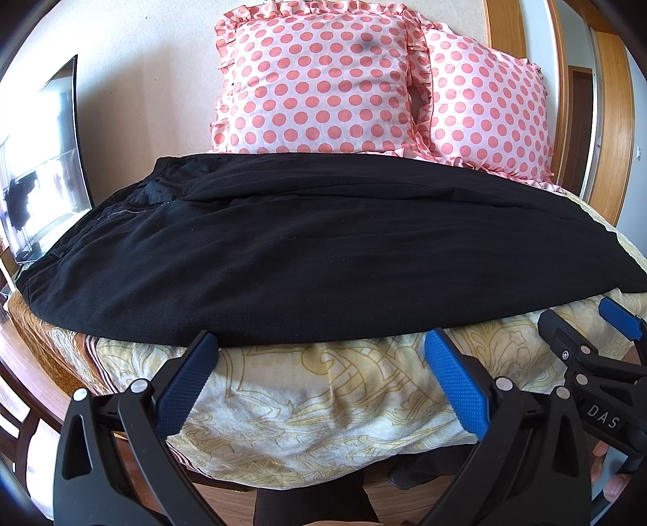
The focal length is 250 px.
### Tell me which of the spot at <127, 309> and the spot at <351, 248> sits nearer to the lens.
Pretty sure it's the spot at <127, 309>.

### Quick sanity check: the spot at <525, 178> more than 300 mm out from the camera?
yep

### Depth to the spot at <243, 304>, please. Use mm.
It's 127 mm away.

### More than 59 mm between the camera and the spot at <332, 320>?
yep

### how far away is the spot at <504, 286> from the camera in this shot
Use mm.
I'd estimate 137 mm.

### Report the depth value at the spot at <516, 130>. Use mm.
Around 393 mm.

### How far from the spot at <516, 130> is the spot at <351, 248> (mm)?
Best guess: 582 mm.

